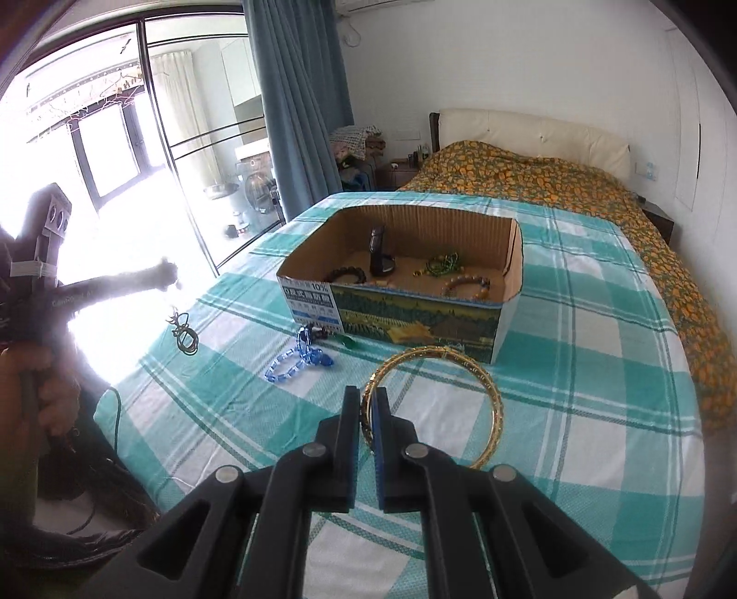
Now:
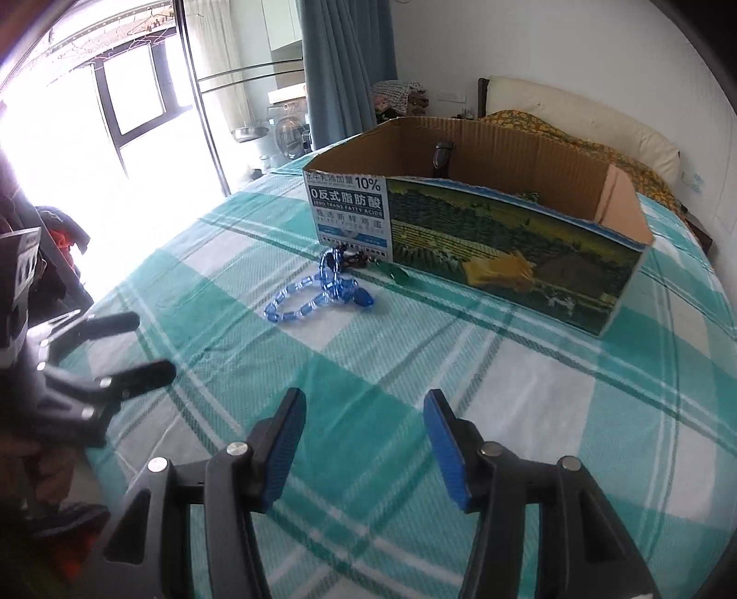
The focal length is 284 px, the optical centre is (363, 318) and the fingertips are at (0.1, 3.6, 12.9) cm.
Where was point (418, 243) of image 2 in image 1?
[356, 321]
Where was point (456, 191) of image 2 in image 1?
[372, 292]
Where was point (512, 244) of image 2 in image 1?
[412, 317]
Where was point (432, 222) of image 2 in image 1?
[362, 309]
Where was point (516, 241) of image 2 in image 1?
[413, 315]
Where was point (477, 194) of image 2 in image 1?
[384, 292]
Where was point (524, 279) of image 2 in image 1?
[426, 337]
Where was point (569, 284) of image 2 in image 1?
[456, 336]
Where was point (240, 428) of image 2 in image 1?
[262, 449]
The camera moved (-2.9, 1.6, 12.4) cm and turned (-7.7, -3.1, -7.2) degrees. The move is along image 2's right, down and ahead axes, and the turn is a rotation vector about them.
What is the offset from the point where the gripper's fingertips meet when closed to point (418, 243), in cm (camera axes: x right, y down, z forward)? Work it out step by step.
Match in image 1: (356, 321)
Lens distortion: small
With the camera's turn undone = (356, 321) rotated by (7.7, 3.1, 7.2) degrees = (373, 283)
Disparity in x = 373 - 418 = -45 px
Pixels from centre = 373 - 363 = 10 px
Depth = (focal length * move right - pixels from centre * move ahead) / disparity = (284 * (-2.9) - 10 * 12.4) / (-45) = (-823.6 - 124) / (-45) = -947.6 / (-45) = 21.1 cm
Right of the camera ≈ 4.2 cm
Down from the camera ≈ -5.8 cm
Offset = (right, down, depth) - fingertips = (4.2, -5.8, 21.1) - (0.1, 3.6, 12.9) = (4.1, -9.4, 8.2) cm
Between the fingers? no
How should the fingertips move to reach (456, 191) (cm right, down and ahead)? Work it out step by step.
Match in image 1: (372, 292)
Lens distortion: too large to triangulate
Estimated depth ≈ 16.0 cm
Right of the camera ≈ 5.9 cm
Down from the camera ≈ -8.0 cm
Offset = (right, down, depth) - fingertips = (5.9, -8.0, 16.0) - (0.1, 3.6, 12.9) = (5.8, -11.6, 3.1) cm
Between the fingers? no
